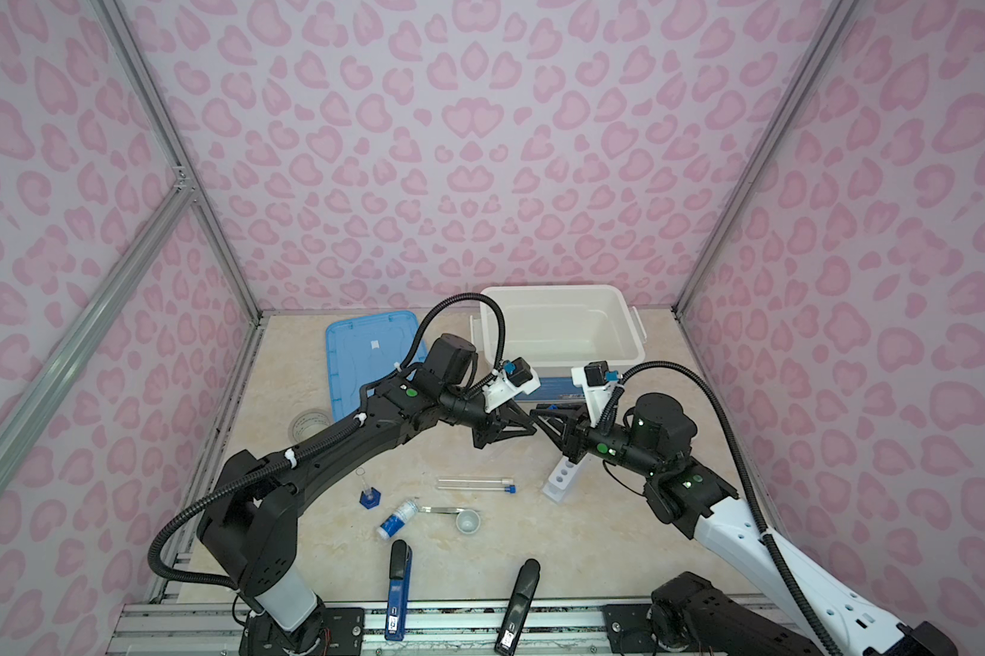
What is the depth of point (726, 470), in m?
0.92
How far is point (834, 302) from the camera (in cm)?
79.3
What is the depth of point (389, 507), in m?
0.88
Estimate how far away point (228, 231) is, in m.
1.06
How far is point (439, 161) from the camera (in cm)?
95.4
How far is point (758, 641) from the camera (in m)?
0.53
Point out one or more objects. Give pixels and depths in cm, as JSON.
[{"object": "blue hexagonal cap needle", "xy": [369, 497], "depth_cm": 89.2}, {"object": "aluminium base rail", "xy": [572, 634], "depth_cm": 74.9}, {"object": "small white round cup", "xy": [468, 521], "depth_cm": 85.6}, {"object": "blue black stapler", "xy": [400, 572], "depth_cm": 76.6}, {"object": "aluminium diagonal frame bar", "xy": [180, 199], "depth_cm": 89.1}]
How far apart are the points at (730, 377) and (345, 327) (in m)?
0.97
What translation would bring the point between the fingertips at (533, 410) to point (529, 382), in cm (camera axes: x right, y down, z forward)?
-2.0, -5.1, -7.2
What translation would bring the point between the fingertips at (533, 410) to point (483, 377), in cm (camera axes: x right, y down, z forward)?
-9.0, -5.9, -8.4
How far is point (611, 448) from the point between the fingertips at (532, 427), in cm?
13.6
